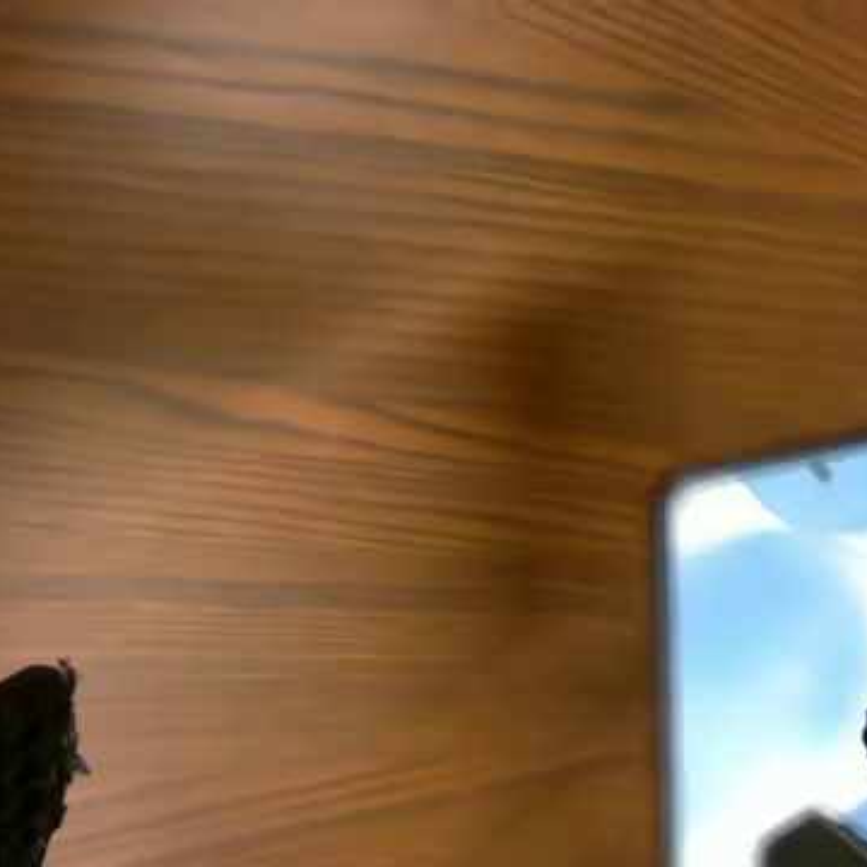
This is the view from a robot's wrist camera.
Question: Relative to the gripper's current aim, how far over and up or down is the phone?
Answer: Right by 7.2 centimeters / down by 7.4 centimeters.

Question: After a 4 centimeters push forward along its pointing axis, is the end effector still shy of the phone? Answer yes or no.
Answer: Yes.

